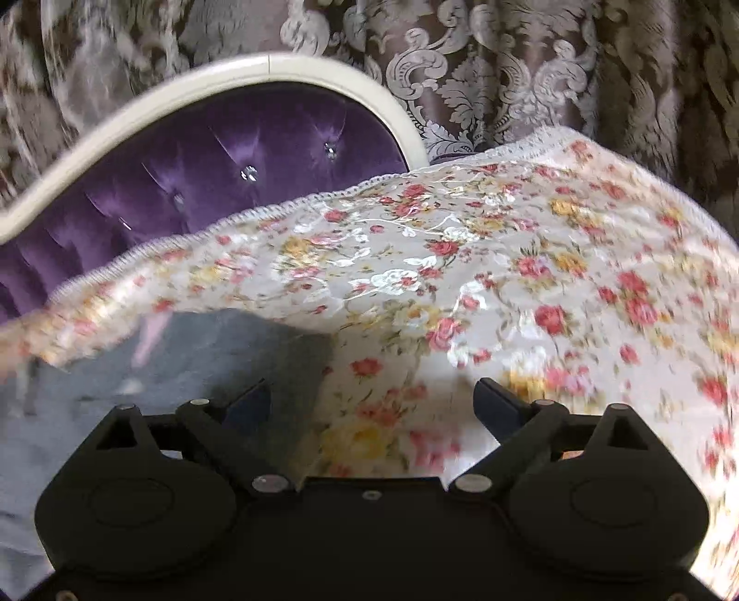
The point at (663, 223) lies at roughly 239 millimetres from the camera.
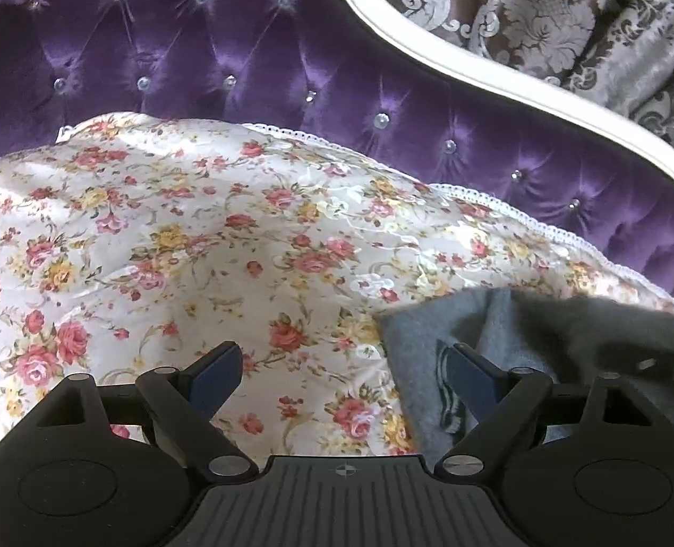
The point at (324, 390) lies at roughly 221 millimetres from the camera.
